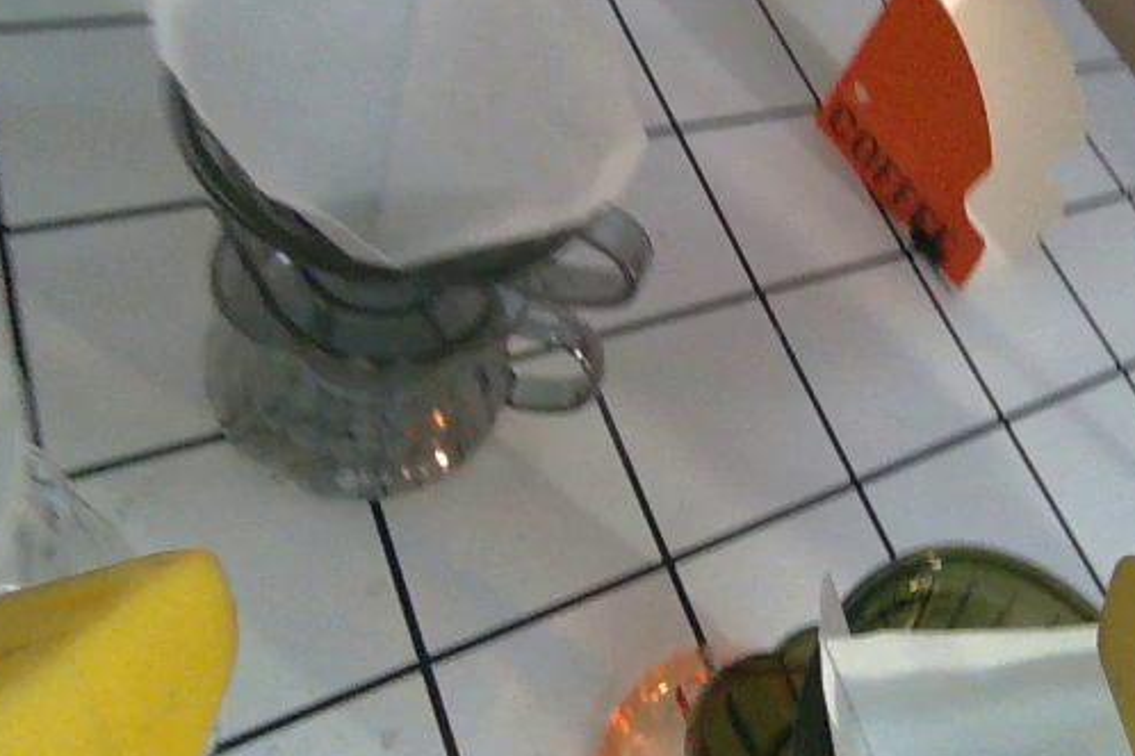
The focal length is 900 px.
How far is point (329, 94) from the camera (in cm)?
24.0
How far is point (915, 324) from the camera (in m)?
0.465
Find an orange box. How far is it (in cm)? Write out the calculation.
Position in the image: (931, 128)
Endpoints: (864, 183), (1060, 38)
Apparent size = sqrt((1060 - 864)^2 + (183 - 38)^2) = 244 px
True size: about 12.3 cm
Distance from the camera = focal length * true size / apparent size = 900 * 12.3 / 244 = 45.4 cm
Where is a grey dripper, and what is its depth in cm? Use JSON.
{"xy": [361, 358], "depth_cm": 25.6}
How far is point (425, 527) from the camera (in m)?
0.333
